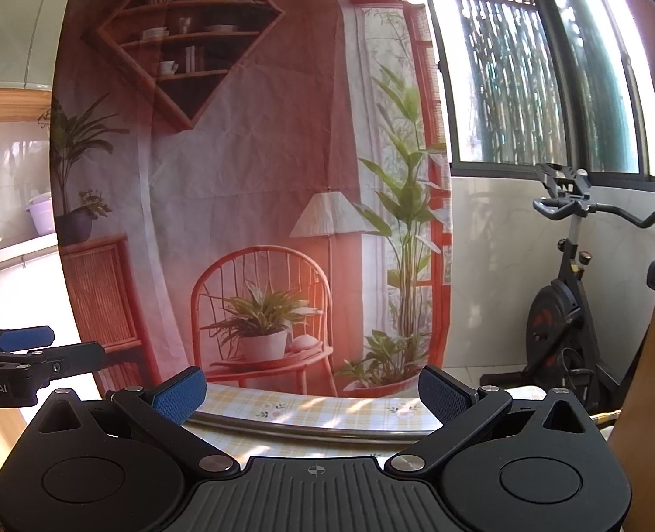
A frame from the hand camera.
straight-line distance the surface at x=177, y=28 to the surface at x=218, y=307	0.809 m
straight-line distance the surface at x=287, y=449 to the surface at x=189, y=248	0.543 m
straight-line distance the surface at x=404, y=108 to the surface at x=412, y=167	0.207 m
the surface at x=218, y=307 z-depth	0.846 m
